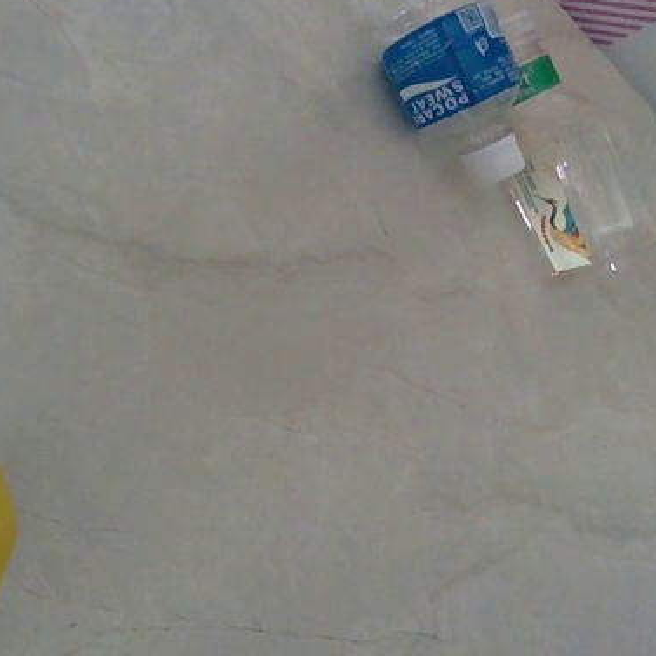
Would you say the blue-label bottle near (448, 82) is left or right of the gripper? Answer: My answer: right.
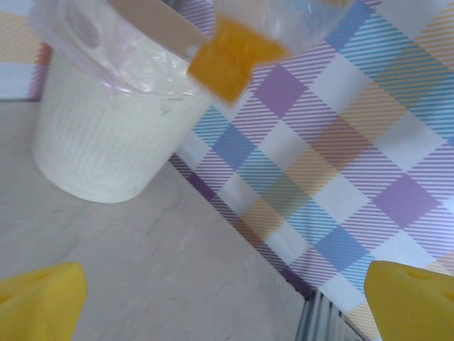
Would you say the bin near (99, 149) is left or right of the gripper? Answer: My answer: left.
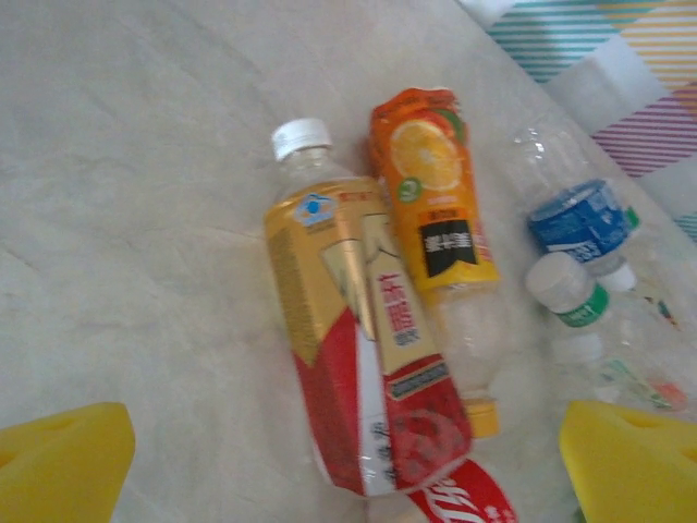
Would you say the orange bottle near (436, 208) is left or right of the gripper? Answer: My answer: right.
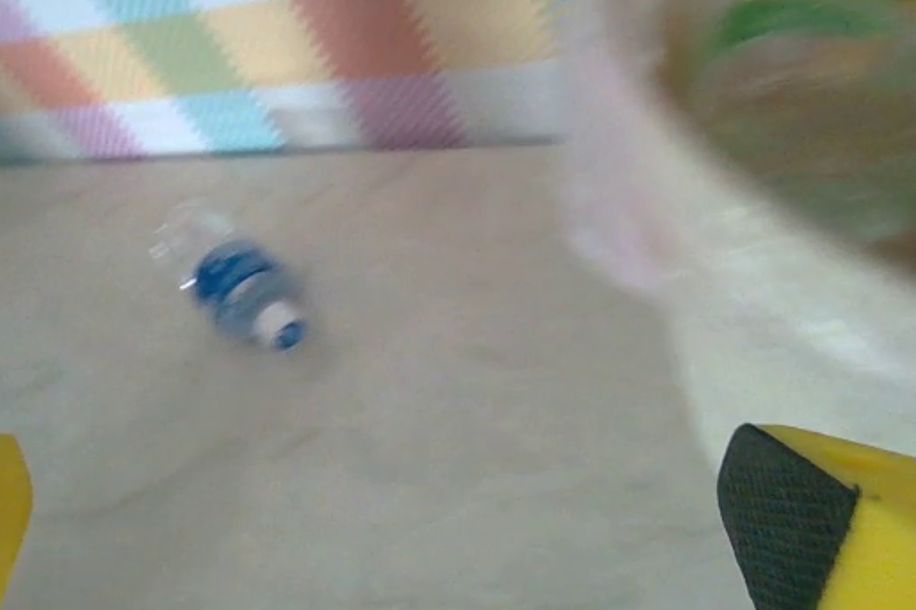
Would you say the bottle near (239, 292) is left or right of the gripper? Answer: My answer: left.
